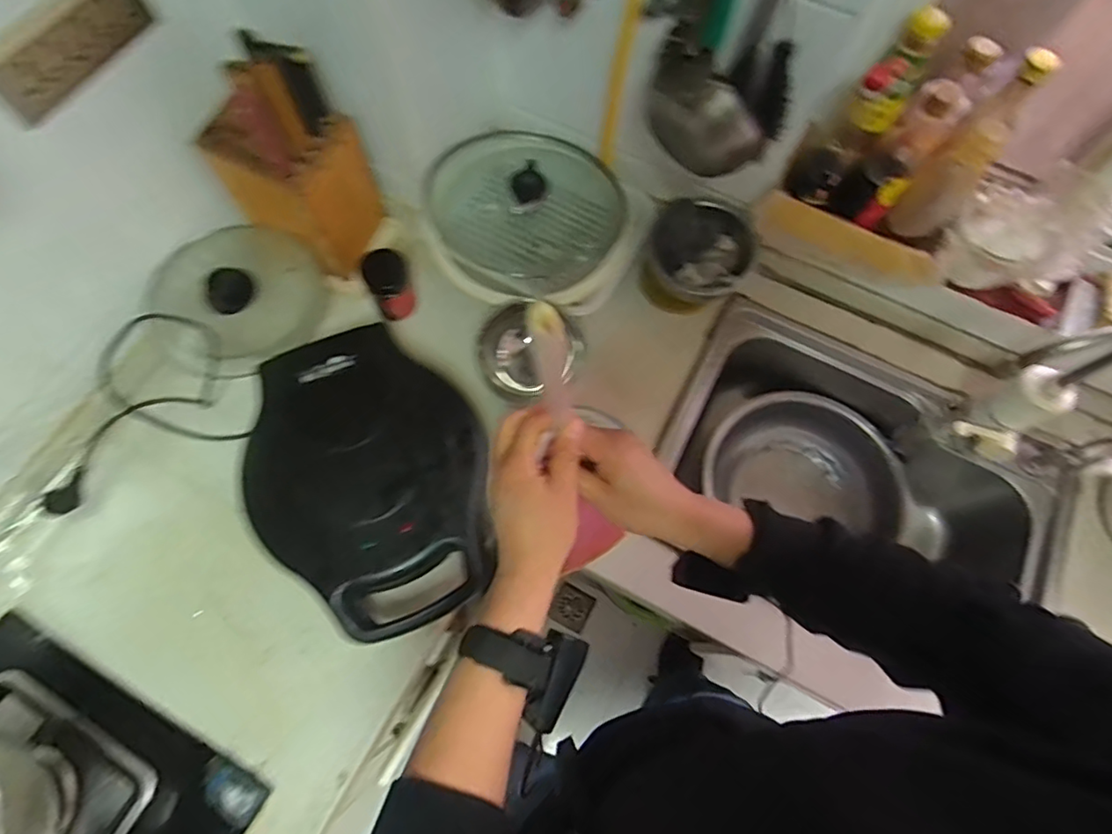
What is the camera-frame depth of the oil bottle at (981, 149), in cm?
72.7
